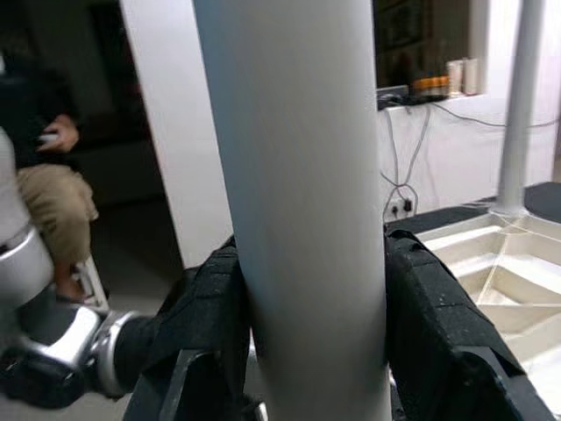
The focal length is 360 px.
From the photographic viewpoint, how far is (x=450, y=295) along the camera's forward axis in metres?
0.067

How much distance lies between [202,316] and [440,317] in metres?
0.043

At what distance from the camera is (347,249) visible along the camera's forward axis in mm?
69

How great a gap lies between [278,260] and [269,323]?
0.052 ft

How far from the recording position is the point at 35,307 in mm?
276

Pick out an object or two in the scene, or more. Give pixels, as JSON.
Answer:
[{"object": "seated person", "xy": [40, 189]}]

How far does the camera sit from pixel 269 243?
0.070 meters

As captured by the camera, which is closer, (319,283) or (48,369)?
(319,283)

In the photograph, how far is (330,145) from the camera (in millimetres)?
63

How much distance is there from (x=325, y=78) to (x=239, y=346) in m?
0.057

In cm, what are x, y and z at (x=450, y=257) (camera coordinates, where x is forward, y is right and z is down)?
(49.1, 23.7, 7.2)

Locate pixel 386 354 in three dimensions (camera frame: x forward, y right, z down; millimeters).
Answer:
(81, 24, 34)

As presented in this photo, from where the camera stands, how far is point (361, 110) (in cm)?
6.4

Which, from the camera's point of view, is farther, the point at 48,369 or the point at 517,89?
the point at 517,89

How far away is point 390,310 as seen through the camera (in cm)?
8.0

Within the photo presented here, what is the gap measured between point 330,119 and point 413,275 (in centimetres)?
3.7

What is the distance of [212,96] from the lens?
0.069 meters

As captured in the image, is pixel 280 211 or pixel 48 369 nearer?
pixel 280 211
